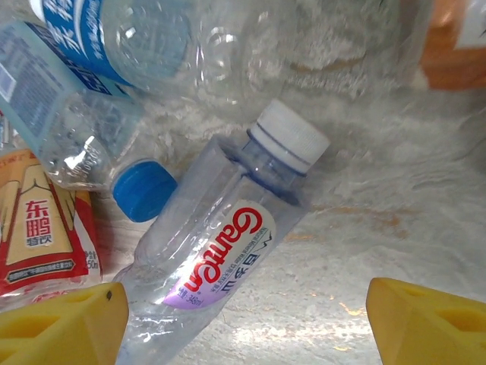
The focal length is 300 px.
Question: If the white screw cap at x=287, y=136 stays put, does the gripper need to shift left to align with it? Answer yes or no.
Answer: no

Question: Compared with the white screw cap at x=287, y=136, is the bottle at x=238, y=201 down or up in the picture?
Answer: down

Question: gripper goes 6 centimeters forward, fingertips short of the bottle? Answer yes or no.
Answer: no

